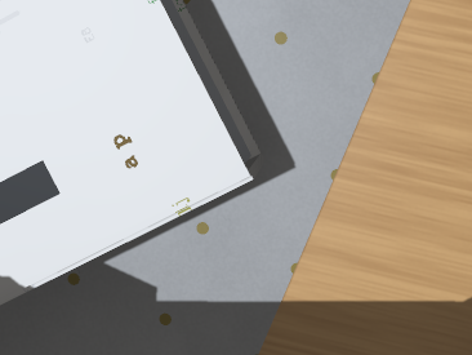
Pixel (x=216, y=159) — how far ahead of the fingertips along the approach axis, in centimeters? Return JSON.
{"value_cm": 1.6}
